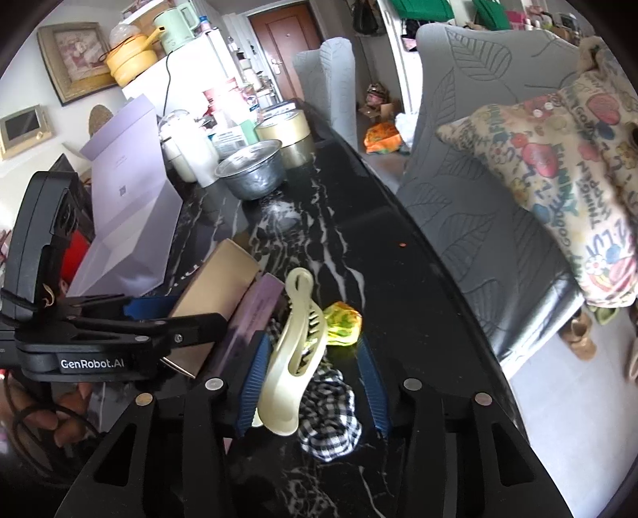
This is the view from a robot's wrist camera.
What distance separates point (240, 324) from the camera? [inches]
5.9 inches
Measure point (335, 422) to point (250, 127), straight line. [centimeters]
50.4 centimeters
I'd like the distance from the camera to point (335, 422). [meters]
0.100 meters
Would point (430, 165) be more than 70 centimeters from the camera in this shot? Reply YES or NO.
NO
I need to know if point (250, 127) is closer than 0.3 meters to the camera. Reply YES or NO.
NO
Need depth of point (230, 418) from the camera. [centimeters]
6.4 centimeters
